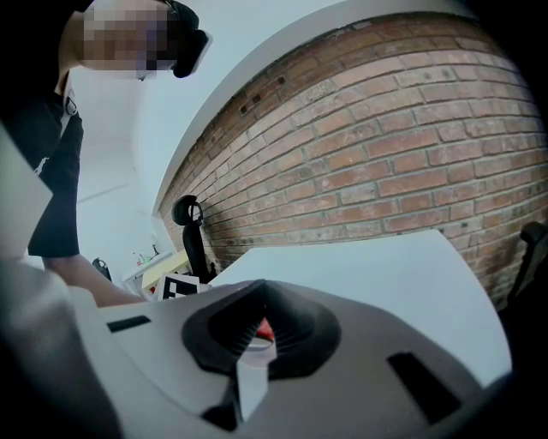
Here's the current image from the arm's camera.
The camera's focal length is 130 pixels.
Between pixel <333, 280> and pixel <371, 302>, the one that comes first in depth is pixel <371, 302>.
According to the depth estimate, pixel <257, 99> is 38.6 centimeters from the camera.
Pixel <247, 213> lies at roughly 62.1 centimeters from the camera.
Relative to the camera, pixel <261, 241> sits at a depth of 63.9 centimeters.
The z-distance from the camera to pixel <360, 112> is 25.8 centimeters.
